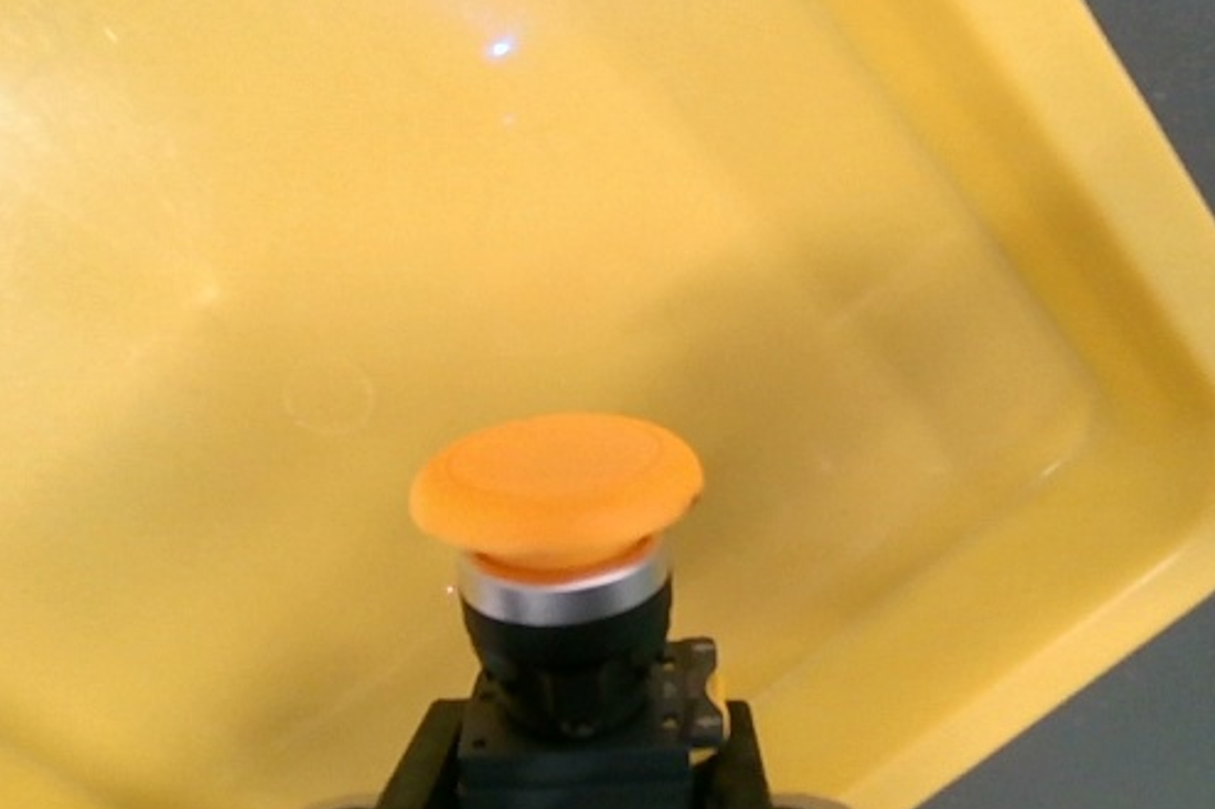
Could you tell me the width of the yellow button? (Unit: cm) Answer in a sentence.
The width across the yellow button works out to 4.0 cm.
Need the farther of the yellow button and the yellow tray from the camera. Answer in a sentence.
Of the yellow button and the yellow tray, the one sitting further away is the yellow tray.
